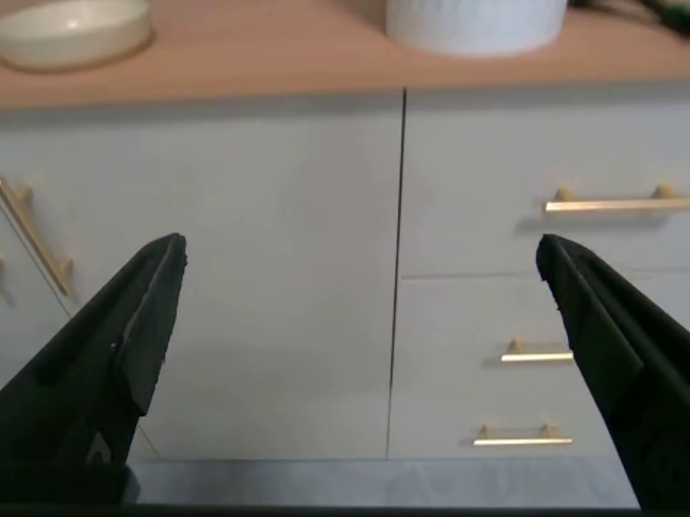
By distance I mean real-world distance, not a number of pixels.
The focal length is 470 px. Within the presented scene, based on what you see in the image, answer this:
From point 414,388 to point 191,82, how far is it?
53.8 cm

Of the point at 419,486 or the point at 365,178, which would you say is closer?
the point at 365,178

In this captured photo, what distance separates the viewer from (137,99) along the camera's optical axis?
34.6cm

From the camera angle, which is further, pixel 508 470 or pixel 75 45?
pixel 508 470

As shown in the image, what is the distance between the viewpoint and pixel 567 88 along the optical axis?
1.203 ft

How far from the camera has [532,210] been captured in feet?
1.507

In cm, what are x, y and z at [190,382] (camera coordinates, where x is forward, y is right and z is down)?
(70.6, -23.6, 19.0)

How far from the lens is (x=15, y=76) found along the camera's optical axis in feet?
1.173

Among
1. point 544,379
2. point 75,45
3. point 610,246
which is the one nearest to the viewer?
point 75,45

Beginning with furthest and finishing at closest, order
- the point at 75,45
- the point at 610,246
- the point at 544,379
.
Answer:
the point at 544,379, the point at 610,246, the point at 75,45

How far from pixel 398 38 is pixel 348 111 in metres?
0.069

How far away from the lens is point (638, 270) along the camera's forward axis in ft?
1.708

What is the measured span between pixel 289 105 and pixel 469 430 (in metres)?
0.663

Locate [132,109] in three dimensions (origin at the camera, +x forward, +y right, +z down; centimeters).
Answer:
(37.3, -17.2, -12.1)

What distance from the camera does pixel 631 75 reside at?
1.155 ft

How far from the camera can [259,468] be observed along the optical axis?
0.931 meters

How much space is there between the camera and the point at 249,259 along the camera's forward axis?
1.637 ft

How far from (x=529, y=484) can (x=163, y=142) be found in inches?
35.30

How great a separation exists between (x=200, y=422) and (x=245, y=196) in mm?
535

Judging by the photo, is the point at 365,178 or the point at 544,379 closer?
the point at 365,178

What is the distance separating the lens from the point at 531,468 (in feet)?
3.032

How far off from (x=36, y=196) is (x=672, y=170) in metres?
0.588

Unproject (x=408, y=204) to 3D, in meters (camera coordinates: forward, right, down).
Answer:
(0.448, 0.060, -0.051)
